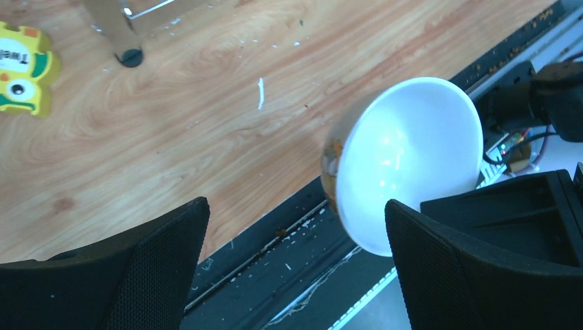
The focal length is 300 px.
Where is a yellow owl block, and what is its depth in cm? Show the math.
Pixel: (29, 62)
Edge pixels: (30, 27), (30, 112)
Size in the image = 112 - 27 = 85 px
Actual size: about 6.7 cm
Depth = focal length * actual size / size in the image = 300 * 6.7 / 85 = 23.6 cm
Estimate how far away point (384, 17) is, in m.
0.37
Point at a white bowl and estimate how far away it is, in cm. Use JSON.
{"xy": [410, 161], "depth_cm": 22.5}
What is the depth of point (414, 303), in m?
0.11
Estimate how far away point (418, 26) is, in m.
0.39
